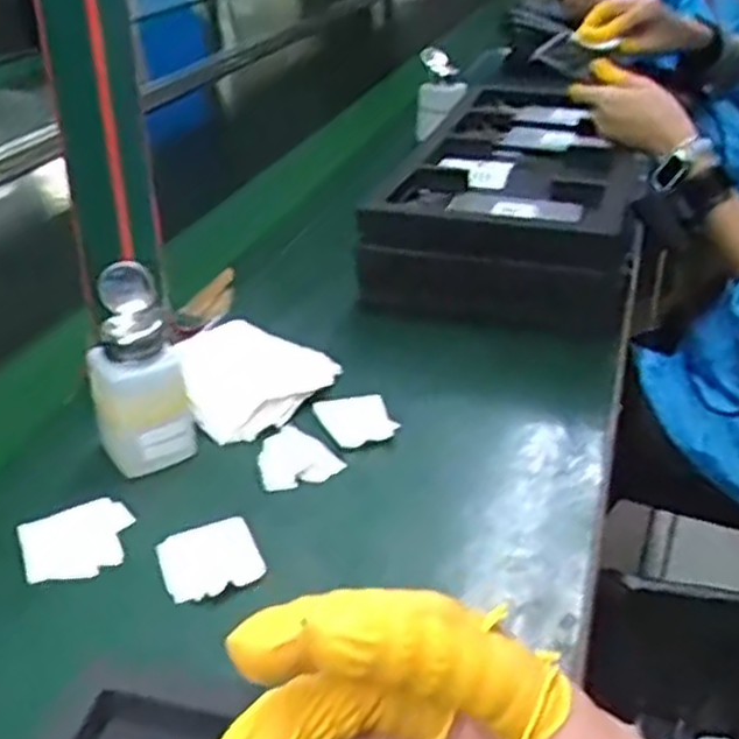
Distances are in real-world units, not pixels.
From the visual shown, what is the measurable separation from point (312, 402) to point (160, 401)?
0.13 metres

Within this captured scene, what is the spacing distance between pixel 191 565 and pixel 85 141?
287 millimetres

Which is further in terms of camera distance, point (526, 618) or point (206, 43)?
point (206, 43)

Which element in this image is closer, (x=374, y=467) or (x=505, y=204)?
(x=374, y=467)

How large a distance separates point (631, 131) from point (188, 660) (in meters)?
0.65

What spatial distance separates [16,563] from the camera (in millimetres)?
510

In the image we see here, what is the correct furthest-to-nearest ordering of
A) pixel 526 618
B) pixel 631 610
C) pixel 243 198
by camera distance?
pixel 243 198
pixel 631 610
pixel 526 618

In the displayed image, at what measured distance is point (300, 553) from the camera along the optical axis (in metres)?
0.52

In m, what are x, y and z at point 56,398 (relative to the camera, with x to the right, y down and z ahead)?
(-0.215, 0.020, 0.601)

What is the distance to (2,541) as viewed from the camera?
0.52 meters

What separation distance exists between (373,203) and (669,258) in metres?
0.35

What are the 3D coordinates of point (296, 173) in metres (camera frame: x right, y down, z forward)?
(-0.109, -0.294, 1.312)

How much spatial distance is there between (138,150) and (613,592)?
19.84 inches

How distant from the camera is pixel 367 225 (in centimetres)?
73.6

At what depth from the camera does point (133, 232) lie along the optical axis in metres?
0.62

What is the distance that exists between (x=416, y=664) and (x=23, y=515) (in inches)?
16.81

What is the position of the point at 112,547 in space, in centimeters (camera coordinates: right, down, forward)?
(-15.3, 10.6, 52.3)

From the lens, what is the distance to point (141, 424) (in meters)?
0.57

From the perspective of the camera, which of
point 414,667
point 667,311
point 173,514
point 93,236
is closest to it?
point 414,667

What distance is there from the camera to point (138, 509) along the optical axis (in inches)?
21.68

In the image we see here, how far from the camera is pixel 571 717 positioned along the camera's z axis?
0.20 meters

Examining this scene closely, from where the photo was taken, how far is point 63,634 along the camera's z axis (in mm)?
469

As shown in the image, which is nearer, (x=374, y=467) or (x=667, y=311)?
(x=374, y=467)
